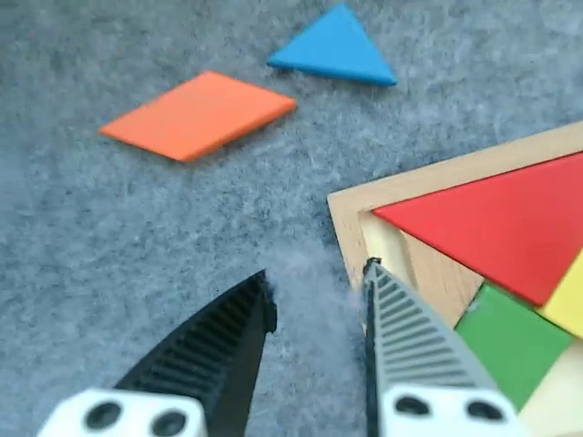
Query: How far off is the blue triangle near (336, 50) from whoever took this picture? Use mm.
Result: ~146 millimetres
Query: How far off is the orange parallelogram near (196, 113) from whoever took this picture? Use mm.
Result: ~150 millimetres
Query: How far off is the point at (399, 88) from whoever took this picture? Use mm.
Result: ~154 millimetres
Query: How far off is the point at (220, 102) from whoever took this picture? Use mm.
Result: ~149 millimetres
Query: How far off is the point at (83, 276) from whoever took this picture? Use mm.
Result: ~166 millimetres
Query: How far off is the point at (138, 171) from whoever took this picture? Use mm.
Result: ~163 millimetres
